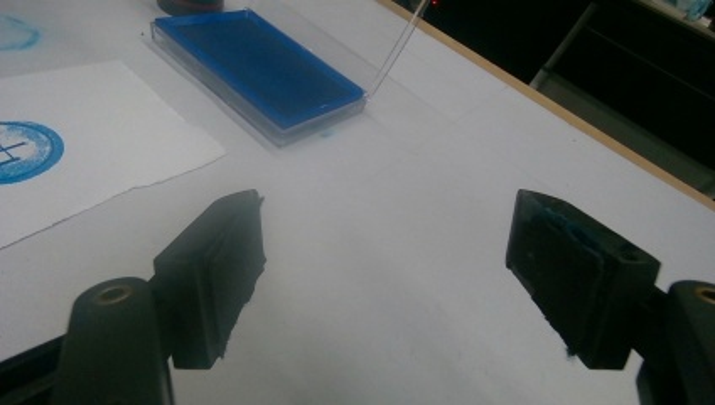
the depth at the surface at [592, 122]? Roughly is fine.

About 59 in.

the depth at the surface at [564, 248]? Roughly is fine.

About 3 in.

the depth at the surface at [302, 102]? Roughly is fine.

About 10 in.

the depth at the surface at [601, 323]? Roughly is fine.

About 3 in.

